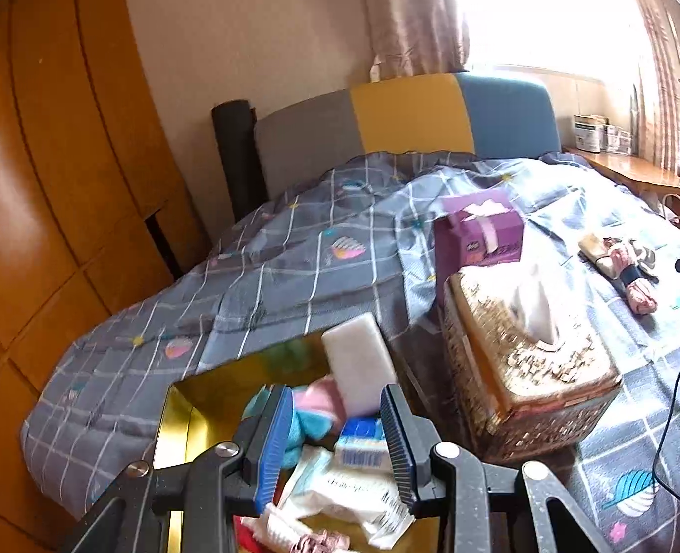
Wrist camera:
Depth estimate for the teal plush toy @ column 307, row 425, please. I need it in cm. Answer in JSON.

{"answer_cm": 25.5}

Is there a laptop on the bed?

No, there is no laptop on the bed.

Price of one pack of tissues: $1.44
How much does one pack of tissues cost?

One pack of tissues costs $1.44.

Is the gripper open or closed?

The gripper is open.

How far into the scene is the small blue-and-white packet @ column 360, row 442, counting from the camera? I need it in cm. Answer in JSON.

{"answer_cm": 21.4}

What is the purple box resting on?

On the bed

